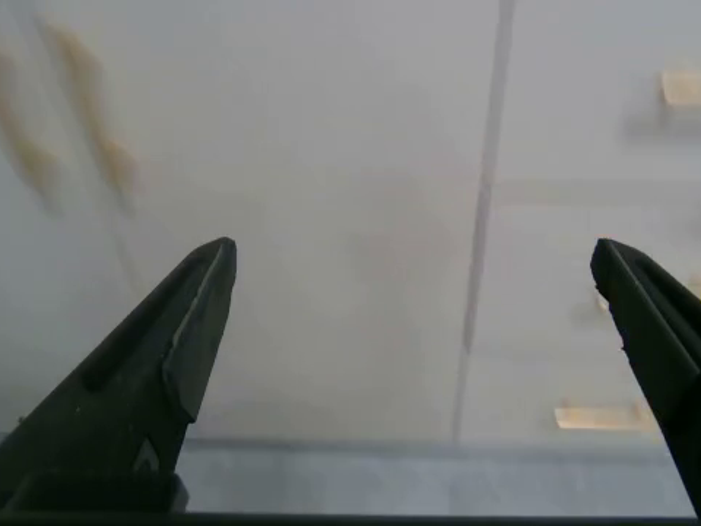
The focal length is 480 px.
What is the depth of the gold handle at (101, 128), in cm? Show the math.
Actual size ~ 15.9 cm
Edges: (67, 30), (124, 192)
Apparent size = sqrt((124 - 67)**2 + (192 - 30)**2) = 172 px
Distance from the camera = focal length * actual size / apparent size = 480 * 15.9 / 172 = 44.4 cm
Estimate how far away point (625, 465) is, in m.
0.789
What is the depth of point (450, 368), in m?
0.691
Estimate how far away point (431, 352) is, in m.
0.668
